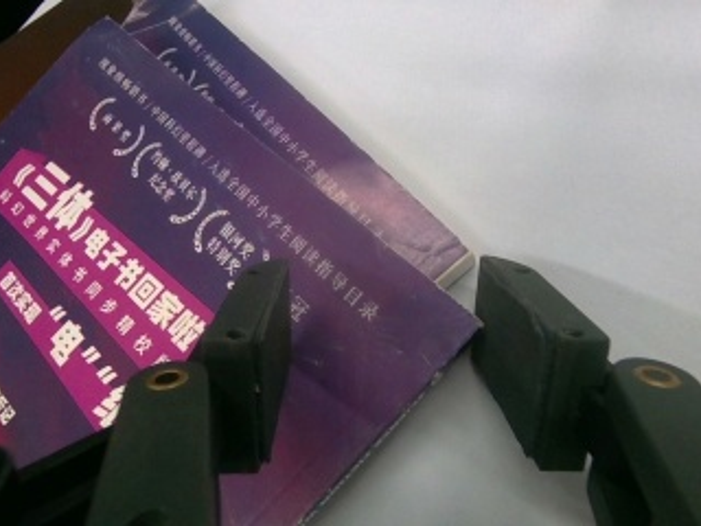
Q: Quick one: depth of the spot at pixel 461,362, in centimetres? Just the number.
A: 9.4
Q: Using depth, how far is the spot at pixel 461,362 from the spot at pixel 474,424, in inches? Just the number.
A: 0.7
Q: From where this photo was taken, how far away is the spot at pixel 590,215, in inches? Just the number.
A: 4.5
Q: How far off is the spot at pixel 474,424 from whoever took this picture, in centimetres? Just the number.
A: 10.3
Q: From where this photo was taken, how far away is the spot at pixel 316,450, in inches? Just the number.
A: 3.6
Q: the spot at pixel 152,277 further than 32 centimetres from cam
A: no
